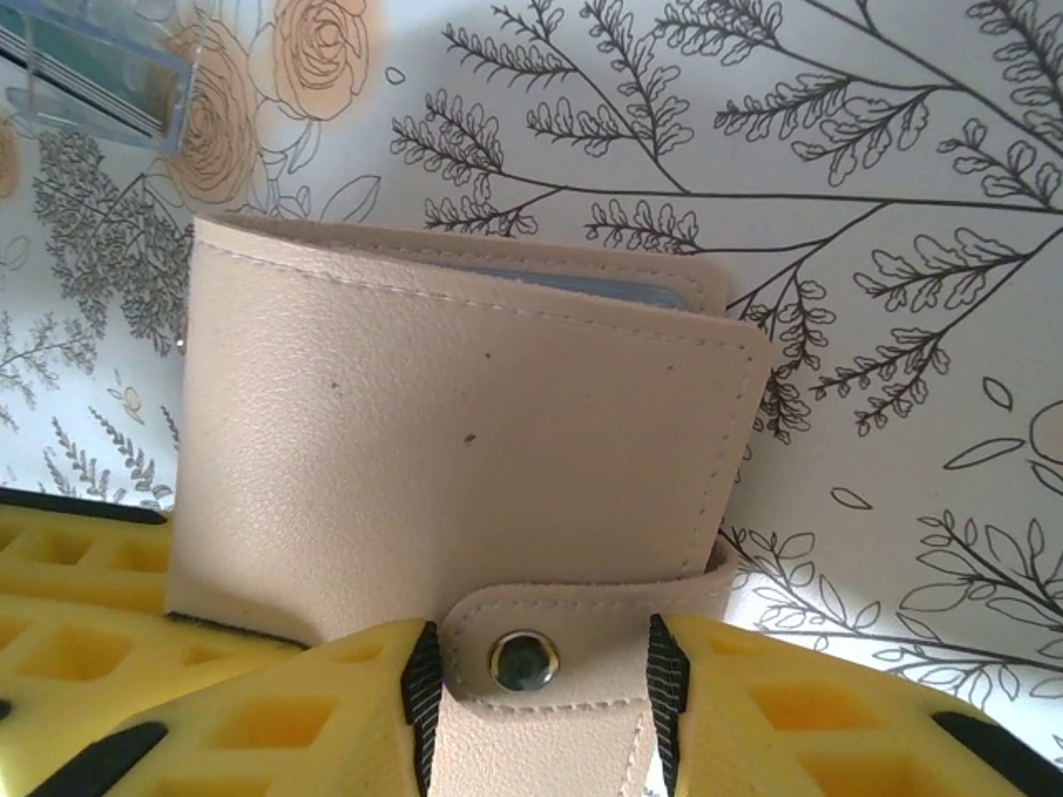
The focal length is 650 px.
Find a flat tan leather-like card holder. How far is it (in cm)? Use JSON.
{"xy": [447, 450], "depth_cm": 8.6}
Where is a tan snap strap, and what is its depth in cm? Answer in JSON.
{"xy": [602, 650], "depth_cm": 9.2}
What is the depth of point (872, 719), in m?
0.062
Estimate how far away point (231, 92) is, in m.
0.140
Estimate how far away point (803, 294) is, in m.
0.092
